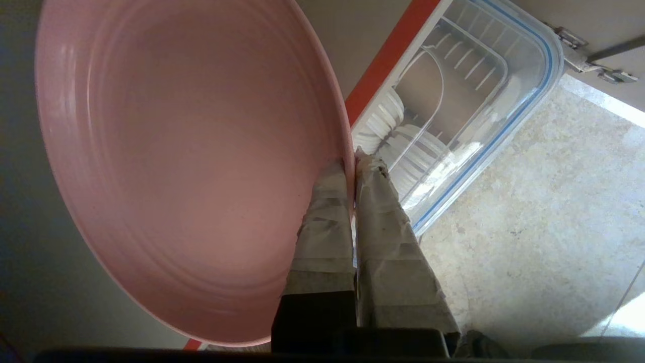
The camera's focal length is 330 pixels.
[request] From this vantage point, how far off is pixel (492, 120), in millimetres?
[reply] 294mm
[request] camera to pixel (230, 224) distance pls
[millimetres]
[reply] 171mm
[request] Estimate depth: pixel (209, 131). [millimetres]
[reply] 163mm
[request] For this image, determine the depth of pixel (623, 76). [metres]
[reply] 0.332m
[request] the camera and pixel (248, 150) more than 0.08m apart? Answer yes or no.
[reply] yes
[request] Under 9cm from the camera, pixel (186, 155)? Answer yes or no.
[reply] no
